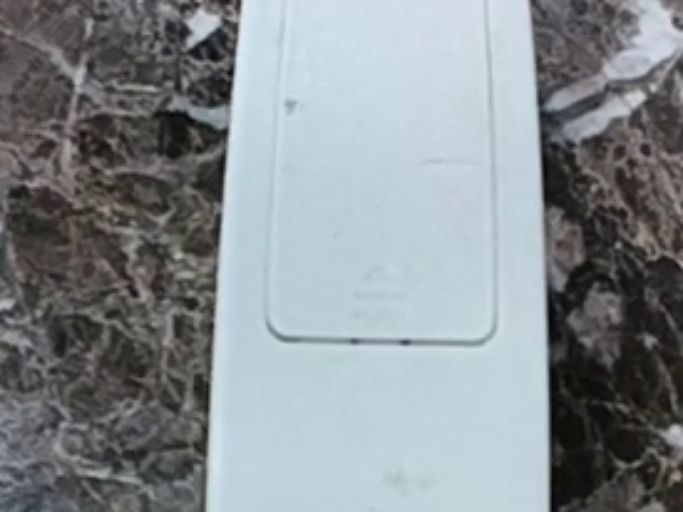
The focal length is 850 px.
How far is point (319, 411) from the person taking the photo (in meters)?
0.085

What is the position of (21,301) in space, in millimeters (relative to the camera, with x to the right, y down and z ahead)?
(-48, 6, 122)

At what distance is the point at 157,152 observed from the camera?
0.128 m

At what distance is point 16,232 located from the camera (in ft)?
0.413

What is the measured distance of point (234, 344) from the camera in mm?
87

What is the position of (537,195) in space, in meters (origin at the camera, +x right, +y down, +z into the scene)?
(0.021, -0.007, 0.092)

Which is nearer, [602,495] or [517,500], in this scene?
[517,500]

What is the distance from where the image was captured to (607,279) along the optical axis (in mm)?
116

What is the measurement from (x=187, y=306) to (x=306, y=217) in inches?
1.39

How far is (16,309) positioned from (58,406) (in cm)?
1.7

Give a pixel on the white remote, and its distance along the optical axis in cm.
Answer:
[381,364], 8.6 cm

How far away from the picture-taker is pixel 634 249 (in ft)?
0.383

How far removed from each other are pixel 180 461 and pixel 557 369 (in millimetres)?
53

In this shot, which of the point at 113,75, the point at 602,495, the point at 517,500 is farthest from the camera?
the point at 113,75

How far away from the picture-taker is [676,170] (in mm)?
120

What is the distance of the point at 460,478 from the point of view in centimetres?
8.2

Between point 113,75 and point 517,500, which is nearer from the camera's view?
point 517,500

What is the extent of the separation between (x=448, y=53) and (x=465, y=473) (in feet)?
0.156
